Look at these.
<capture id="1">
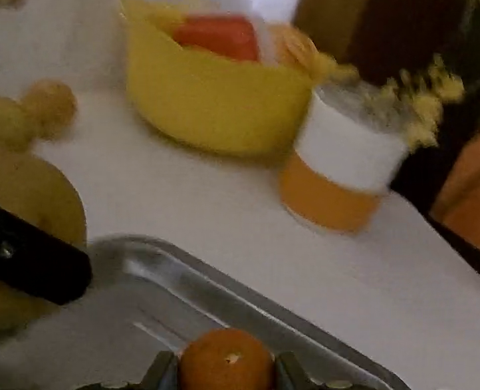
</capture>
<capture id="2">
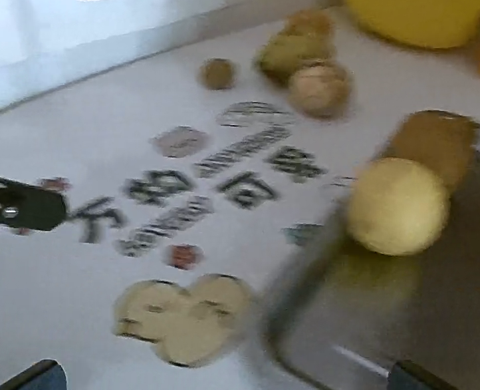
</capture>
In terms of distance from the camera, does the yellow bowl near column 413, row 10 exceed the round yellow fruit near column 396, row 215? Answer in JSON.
{"estimate": true}

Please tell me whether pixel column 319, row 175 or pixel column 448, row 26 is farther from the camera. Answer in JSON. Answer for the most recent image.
{"estimate": "pixel column 448, row 26"}

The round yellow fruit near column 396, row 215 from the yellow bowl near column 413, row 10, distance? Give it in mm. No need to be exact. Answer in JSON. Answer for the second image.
{"estimate_mm": 312}

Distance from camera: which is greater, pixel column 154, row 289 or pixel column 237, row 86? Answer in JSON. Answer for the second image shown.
{"estimate": "pixel column 237, row 86"}

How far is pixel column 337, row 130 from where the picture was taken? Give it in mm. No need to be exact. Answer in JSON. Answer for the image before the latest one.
{"estimate_mm": 345}

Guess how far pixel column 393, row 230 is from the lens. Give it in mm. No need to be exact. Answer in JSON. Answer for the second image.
{"estimate_mm": 268}

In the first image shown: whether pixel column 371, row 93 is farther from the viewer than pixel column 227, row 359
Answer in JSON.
{"estimate": true}

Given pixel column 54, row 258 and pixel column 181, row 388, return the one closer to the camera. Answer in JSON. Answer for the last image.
{"estimate": "pixel column 181, row 388"}

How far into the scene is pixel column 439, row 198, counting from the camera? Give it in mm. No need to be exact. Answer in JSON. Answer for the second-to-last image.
{"estimate_mm": 697}

